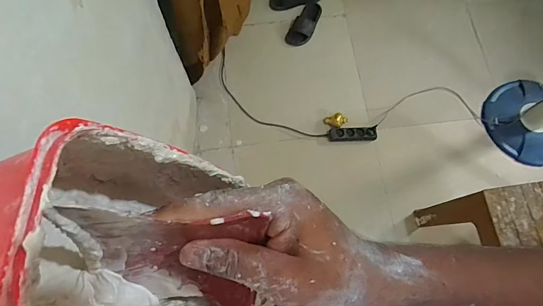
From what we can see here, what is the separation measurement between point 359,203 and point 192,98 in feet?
2.716

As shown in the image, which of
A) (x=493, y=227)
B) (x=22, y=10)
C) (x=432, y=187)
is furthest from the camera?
(x=432, y=187)

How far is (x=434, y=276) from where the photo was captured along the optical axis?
22.9cm

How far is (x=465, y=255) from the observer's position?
24.7 centimetres

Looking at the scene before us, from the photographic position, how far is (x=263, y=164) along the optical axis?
1.574 m

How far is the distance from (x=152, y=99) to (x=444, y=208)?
1.024 meters

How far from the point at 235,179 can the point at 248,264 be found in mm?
72

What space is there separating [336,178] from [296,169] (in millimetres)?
176

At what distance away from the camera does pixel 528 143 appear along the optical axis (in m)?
1.531

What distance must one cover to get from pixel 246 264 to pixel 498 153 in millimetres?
1666

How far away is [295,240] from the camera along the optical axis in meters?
0.204

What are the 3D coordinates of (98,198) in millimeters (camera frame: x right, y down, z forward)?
(-119, 31, 257)

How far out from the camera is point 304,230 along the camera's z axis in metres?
0.203

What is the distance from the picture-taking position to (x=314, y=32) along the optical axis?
1726 millimetres

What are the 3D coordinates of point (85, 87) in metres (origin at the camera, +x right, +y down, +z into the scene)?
(-0.341, -0.121, 0.684)

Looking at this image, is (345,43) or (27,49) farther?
(345,43)

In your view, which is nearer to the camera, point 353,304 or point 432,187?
point 353,304

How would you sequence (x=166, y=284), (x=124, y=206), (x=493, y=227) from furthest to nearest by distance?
(x=493, y=227)
(x=124, y=206)
(x=166, y=284)

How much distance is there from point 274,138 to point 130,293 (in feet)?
4.351

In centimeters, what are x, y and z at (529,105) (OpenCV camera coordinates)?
(104.8, -19.4, 148.8)

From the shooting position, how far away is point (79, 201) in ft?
0.800

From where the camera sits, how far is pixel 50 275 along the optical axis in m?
0.224

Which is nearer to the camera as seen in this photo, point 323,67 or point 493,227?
point 493,227
